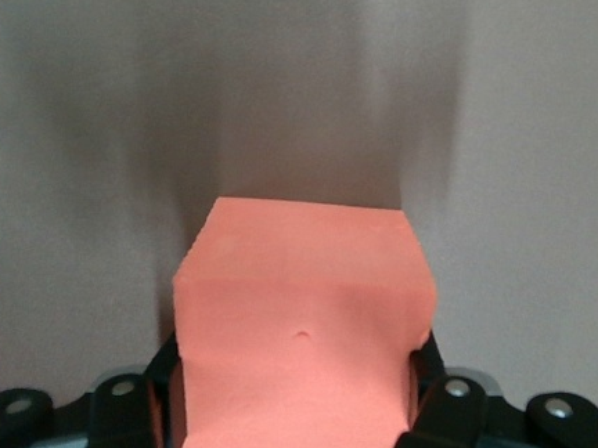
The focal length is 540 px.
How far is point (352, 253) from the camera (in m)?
0.138
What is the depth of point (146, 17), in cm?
15.8
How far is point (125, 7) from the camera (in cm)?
15.6
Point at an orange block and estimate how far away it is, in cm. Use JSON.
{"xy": [303, 302], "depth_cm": 12.3}
